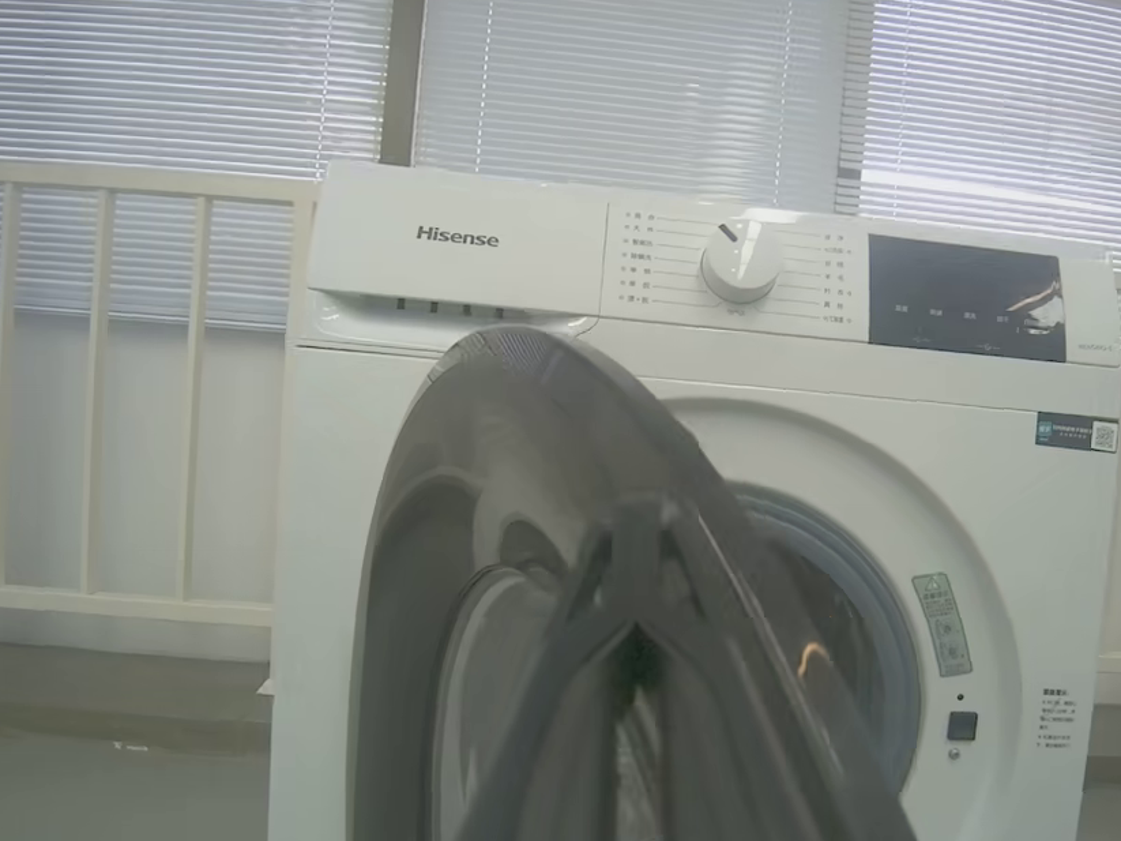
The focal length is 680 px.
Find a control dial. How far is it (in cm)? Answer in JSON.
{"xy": [741, 262], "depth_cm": 44.9}
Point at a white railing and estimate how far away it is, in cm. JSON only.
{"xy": [55, 177], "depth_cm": 110.5}
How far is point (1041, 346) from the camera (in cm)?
47.4
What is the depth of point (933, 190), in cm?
132.0
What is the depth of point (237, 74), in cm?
120.2
